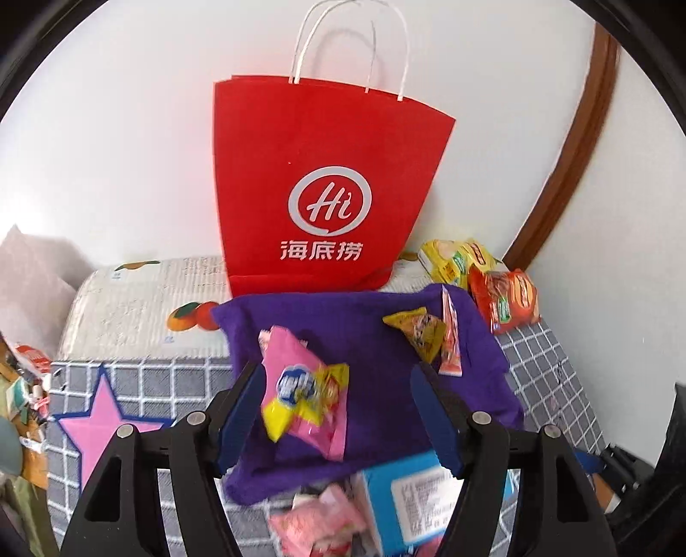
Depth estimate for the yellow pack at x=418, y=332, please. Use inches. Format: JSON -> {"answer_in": 12.2}
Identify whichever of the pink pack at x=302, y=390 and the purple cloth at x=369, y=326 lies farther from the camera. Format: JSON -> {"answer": "purple cloth"}
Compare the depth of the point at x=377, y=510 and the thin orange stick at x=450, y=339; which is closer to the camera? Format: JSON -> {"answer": "point at x=377, y=510"}
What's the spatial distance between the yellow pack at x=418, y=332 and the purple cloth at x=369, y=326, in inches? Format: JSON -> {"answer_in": 2.6}
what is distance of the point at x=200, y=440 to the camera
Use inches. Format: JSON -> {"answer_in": 2.5}
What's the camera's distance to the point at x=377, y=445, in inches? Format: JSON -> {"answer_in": 9.6}
